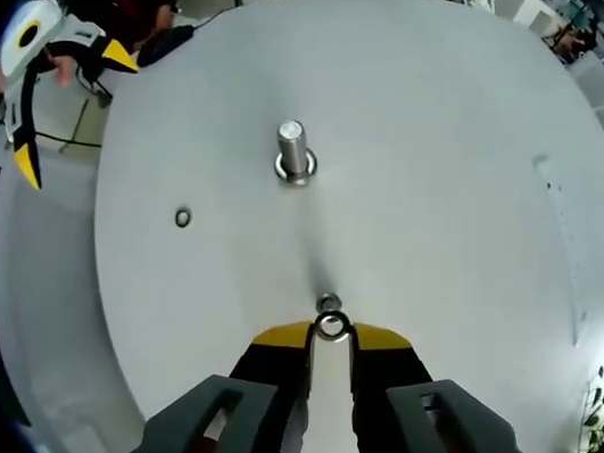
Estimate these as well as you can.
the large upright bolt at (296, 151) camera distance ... 6.4 in.
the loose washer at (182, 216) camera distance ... 8.4 in.
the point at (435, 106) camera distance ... 8.9 in.
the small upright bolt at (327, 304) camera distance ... 7.2 in.
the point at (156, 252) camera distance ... 8.2 in.
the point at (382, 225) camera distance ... 7.9 in.
